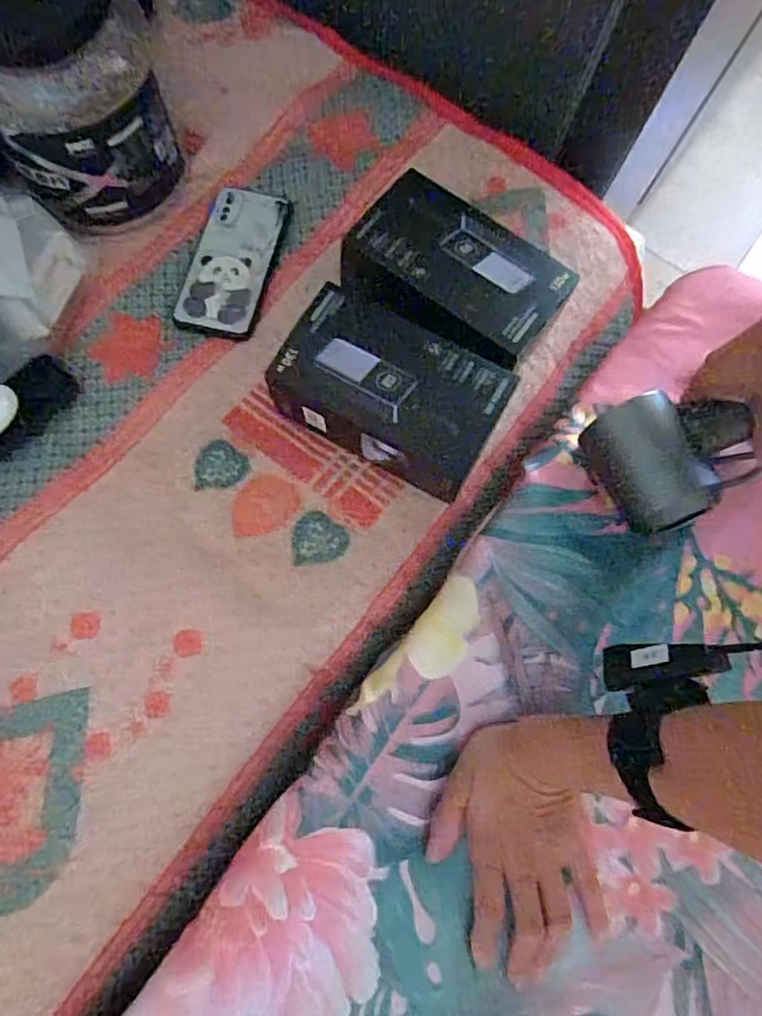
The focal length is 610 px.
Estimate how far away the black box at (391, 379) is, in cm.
51.5
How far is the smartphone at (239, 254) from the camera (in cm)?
59.5
